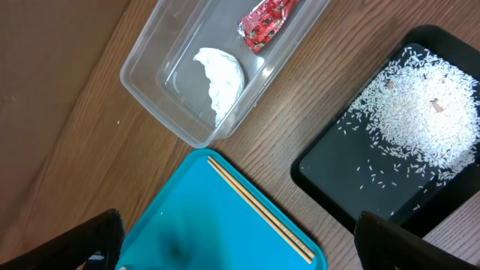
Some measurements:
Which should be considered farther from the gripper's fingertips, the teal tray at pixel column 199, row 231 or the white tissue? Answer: The teal tray.
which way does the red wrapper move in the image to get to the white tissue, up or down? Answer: Down.
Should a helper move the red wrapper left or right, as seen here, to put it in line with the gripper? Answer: Left.
